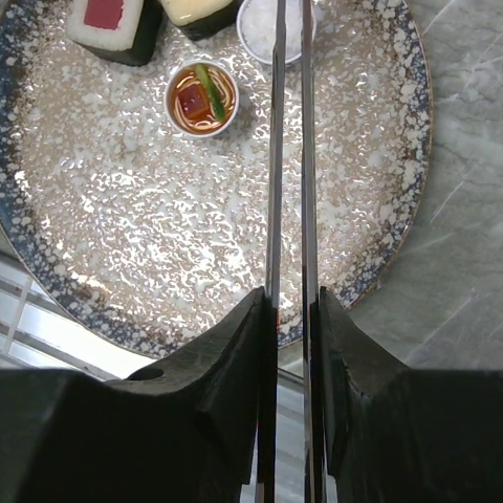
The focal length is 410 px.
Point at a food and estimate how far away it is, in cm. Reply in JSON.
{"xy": [117, 30], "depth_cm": 22.5}
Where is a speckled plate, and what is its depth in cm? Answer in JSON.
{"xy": [136, 220], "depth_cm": 25.8}
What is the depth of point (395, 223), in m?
0.23
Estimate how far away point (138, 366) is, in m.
0.27
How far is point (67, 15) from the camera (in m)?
0.25
